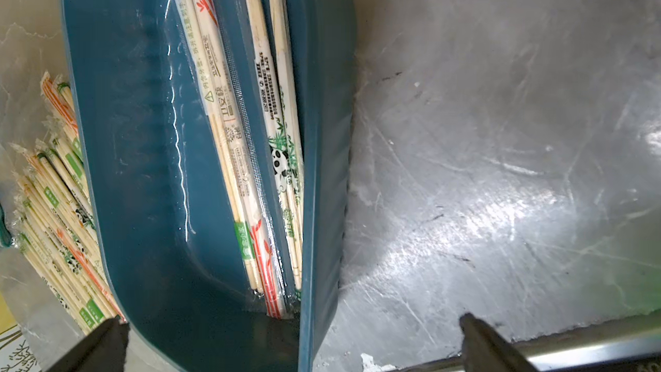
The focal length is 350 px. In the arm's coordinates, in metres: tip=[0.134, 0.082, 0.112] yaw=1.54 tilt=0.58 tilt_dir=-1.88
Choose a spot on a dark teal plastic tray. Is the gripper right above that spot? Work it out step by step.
Dark teal plastic tray: at (245, 355)
Going straight down, the gripper lands at: (395, 182)
Offset right in the image ≈ -0.073 m
Offset up in the image ≈ -0.117 m
Image right, in the arm's axes = (cos(yaw), sin(yaw)) = (cos(1.54), sin(1.54)) = (0.031, 1.000)
Image up, in the arm's axes = (-sin(yaw), cos(yaw)) = (-1.000, 0.031)
Move = offset right × image right + offset up × image up = -0.073 × (0.031, 1.000) + (-0.117) × (-1.000, 0.031) = (0.115, -0.077) m
Goal = tip + move = (0.134, 0.082) + (0.115, -0.077) = (0.249, 0.005) m
Distance to move = √(0.115² + (-0.077)²) = 0.138 m
Lined up (within 0.02 m)? 0.138 ≥ 0.02, so no
